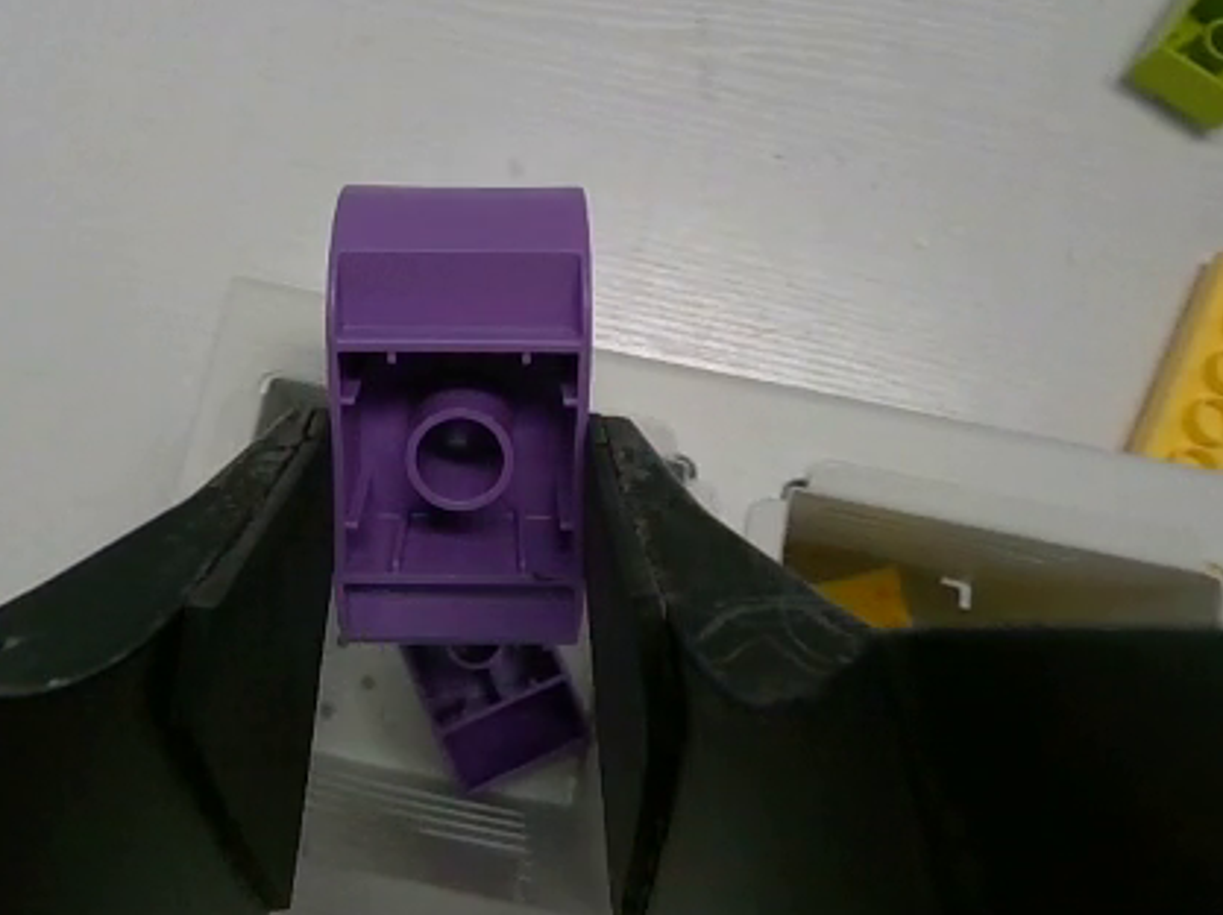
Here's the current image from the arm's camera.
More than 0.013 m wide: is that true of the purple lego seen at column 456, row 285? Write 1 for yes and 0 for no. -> 1
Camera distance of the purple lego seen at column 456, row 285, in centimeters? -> It's 13.8 cm away.
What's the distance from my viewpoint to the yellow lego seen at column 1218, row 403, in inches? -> Estimated at 12.6 in.
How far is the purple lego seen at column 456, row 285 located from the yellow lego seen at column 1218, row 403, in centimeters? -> I'd say 27.6 cm.
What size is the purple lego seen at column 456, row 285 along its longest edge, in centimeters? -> About 5.7 cm.
